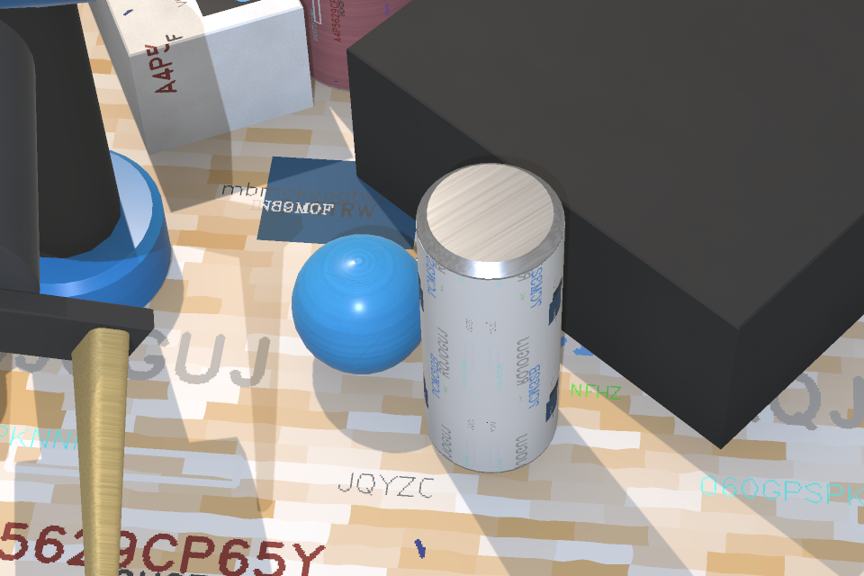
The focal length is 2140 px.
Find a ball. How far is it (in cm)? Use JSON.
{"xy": [358, 304], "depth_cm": 83.9}
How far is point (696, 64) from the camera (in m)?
0.869
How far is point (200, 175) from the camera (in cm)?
94.8
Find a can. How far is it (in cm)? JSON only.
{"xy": [490, 314], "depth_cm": 76.2}
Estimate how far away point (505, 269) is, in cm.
74.5
